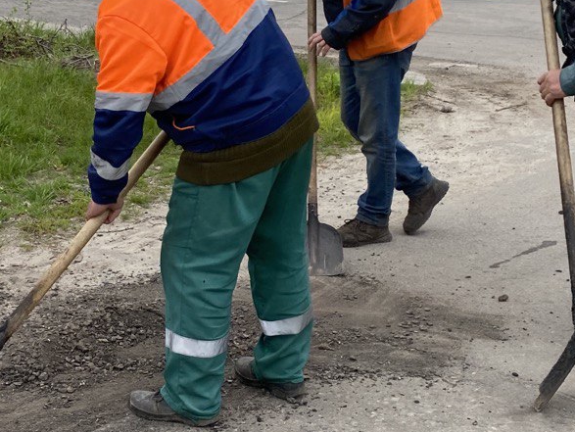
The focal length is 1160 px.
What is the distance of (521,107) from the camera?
902 centimetres

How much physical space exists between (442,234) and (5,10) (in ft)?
29.8

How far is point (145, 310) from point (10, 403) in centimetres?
96

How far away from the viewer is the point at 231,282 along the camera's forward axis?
3.73 metres

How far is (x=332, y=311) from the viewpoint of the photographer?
486 cm

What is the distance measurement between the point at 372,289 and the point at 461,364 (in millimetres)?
849

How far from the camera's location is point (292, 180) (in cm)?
380

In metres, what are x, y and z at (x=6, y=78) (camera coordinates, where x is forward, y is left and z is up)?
(8.03, 1.98, 0.96)

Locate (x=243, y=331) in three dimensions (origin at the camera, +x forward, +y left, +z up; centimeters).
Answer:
(467, 18, -46)

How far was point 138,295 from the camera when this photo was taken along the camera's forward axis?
16.3ft

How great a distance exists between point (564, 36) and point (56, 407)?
89.1 inches

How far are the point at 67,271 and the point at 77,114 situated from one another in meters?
2.51

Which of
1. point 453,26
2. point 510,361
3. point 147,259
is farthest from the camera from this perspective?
point 453,26

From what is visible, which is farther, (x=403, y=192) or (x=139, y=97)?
(x=403, y=192)

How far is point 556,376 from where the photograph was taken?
399 cm

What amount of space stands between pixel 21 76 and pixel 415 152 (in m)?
2.83

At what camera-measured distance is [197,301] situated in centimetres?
367

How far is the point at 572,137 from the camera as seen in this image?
8033 mm

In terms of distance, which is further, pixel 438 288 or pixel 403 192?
pixel 403 192

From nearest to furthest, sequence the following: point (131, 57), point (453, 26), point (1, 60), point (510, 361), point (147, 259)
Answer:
point (131, 57), point (510, 361), point (147, 259), point (1, 60), point (453, 26)

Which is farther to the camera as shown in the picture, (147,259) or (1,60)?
(1,60)

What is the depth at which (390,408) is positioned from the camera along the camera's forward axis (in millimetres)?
3964

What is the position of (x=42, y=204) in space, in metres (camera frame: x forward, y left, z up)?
(6.08, 1.29, 0.06)
